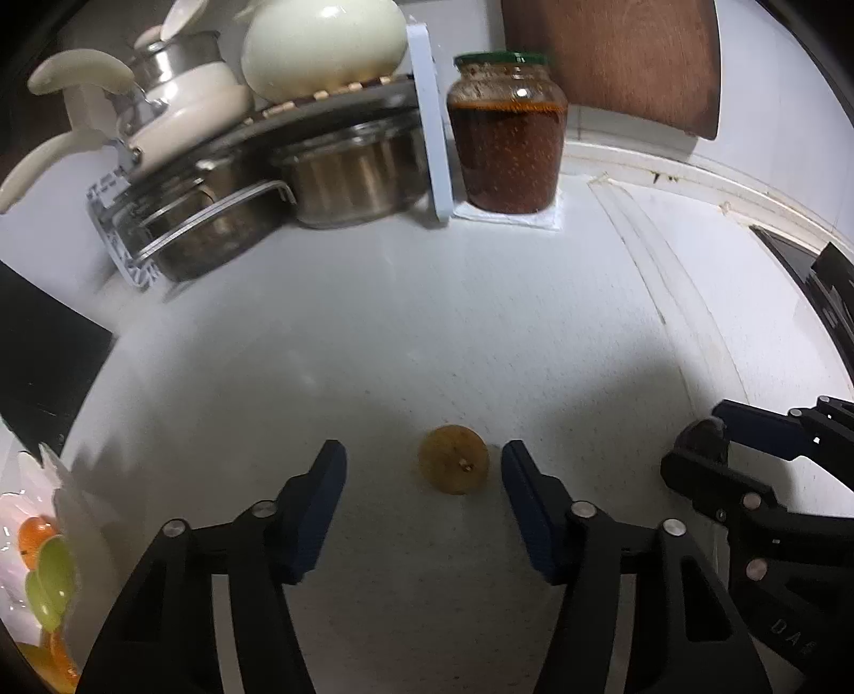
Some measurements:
### Need depth of the white countertop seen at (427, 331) from the camera. No need to be exact.
18cm

### The round yellow-brown fruit is how far from the camera? No need to be exact.
11cm

### Is the width of the round yellow-brown fruit above 5.6cm?
no

